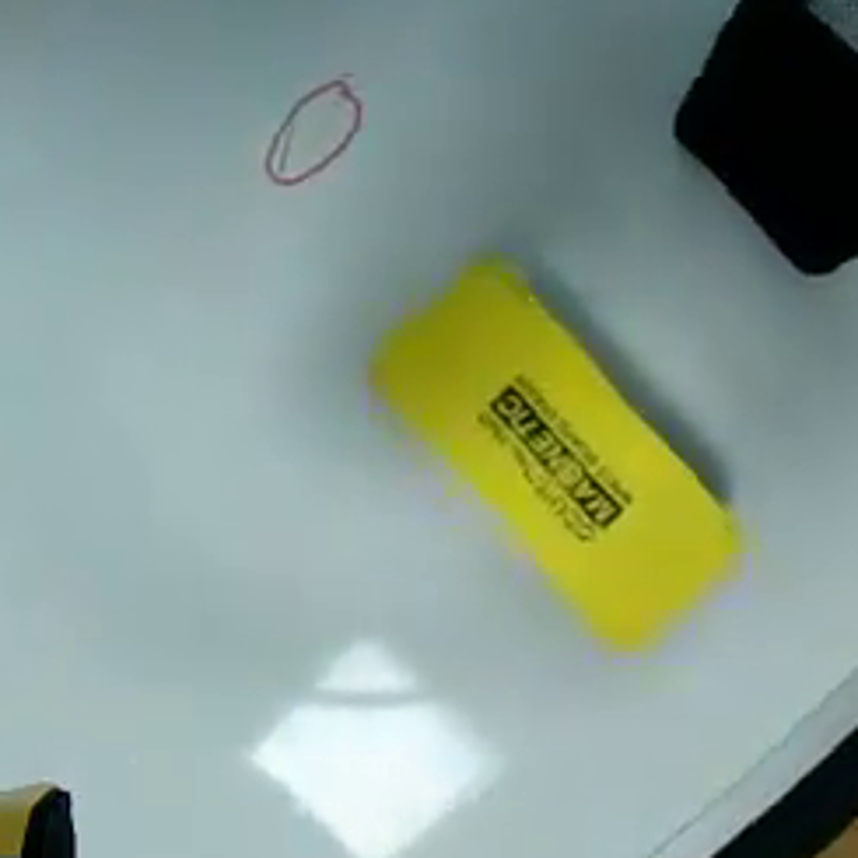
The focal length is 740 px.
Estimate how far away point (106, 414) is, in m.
0.23
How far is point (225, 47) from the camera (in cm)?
21.8
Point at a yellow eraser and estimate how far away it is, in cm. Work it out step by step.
Location: (485, 372)
Edge pixels: (427, 310), (690, 600)
Span in the image = √((690 − 427)² + (600 − 310)²) = 391 px
True span ≈ 10.9 cm
Distance = focal length × true span / span in the image = 740 × 10.9 / 391 = 20.6 cm
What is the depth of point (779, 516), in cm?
22.4
